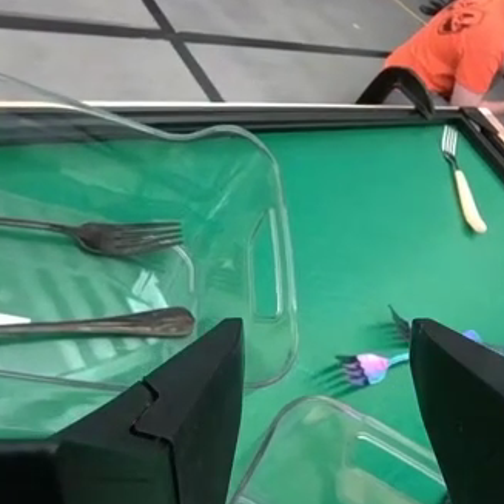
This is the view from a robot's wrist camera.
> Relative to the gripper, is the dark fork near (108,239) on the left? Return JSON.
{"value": true}
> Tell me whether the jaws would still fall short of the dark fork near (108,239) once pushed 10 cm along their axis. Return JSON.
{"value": true}
